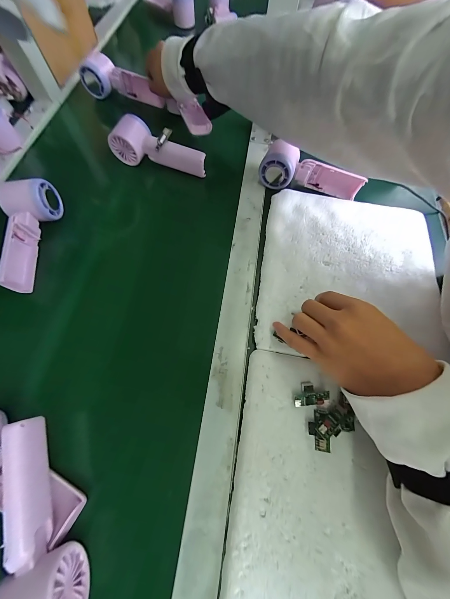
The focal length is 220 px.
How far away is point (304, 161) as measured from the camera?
0.351 metres

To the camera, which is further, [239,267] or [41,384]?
[41,384]

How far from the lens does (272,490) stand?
218 mm

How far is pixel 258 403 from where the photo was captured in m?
0.246

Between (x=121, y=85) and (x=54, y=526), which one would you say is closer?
(x=54, y=526)

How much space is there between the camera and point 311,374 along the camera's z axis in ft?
0.850

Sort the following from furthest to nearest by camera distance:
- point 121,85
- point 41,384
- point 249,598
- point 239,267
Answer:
point 121,85 > point 41,384 > point 239,267 > point 249,598

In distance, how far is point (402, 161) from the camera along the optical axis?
0.731ft

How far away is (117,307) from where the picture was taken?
1.952 feet

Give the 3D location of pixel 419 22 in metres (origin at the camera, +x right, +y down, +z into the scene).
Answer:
(0.141, -0.202, 0.162)

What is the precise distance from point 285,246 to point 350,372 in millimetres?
199

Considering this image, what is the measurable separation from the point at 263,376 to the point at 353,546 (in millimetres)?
164

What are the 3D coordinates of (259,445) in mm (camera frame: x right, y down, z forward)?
(36, 152, 232)

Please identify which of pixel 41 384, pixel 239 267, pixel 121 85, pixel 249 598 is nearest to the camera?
pixel 249 598

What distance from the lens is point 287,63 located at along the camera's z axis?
0.758ft

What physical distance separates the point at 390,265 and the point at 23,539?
1.604ft

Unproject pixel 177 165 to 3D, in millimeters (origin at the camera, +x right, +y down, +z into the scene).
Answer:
(-81, -231, 382)

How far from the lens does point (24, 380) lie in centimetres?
34.9

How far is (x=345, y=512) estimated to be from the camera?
21.3 cm

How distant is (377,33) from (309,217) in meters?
0.192

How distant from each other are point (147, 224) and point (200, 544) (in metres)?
0.592

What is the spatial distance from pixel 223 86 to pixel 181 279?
42.9 cm

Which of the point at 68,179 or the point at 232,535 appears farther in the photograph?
the point at 68,179
